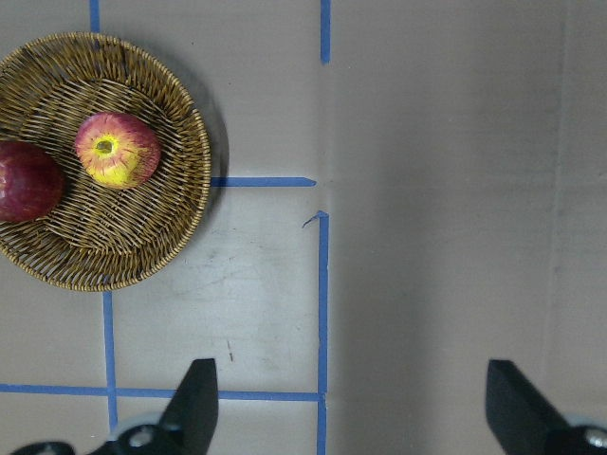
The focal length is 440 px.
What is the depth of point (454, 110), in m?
0.44
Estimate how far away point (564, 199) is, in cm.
44.8
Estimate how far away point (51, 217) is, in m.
0.47
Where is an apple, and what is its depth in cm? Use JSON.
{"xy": [117, 147], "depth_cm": 40.2}
